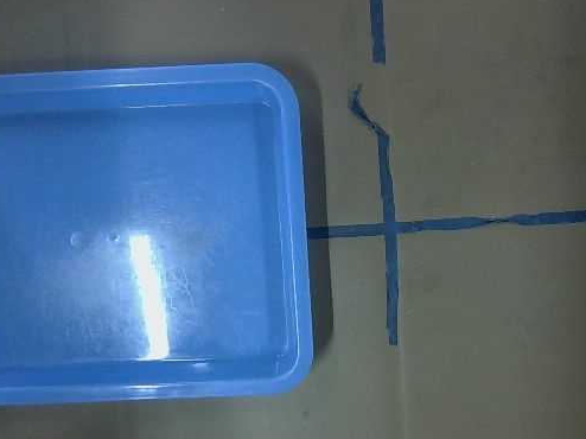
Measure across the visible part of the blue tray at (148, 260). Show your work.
True span ≈ 26.3 cm
Edges: (138, 69), (150, 396)
Span in the image = √((150 − 138)² + (396 − 69)²) = 327 px
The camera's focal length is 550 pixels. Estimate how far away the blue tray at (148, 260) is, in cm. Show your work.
Distance = focal length × true span ÷ span in the image = 550 × 26.3 ÷ 327 = 44.2 cm
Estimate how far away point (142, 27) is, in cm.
44.1
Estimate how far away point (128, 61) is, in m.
0.45
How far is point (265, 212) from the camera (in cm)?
46.2
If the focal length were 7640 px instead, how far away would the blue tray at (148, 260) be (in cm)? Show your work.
Distance = focal length × true span ÷ span in the image = 7640 × 26.3 ÷ 327 = 614.5 cm
